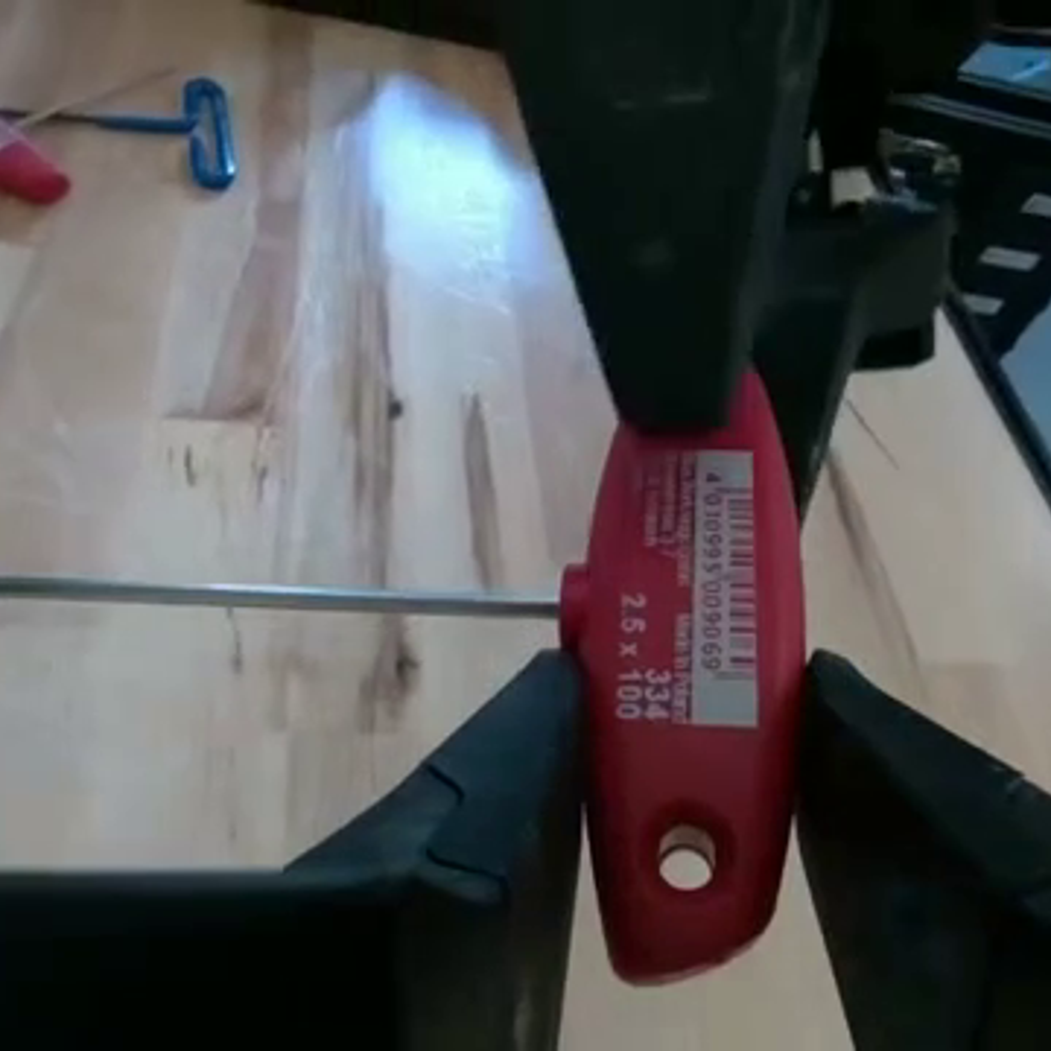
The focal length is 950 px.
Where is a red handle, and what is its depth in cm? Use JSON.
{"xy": [678, 599], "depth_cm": 10.1}
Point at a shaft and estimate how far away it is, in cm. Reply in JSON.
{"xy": [56, 588], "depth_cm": 26.3}
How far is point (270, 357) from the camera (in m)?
0.344
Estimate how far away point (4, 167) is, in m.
0.356
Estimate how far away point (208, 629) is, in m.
0.272
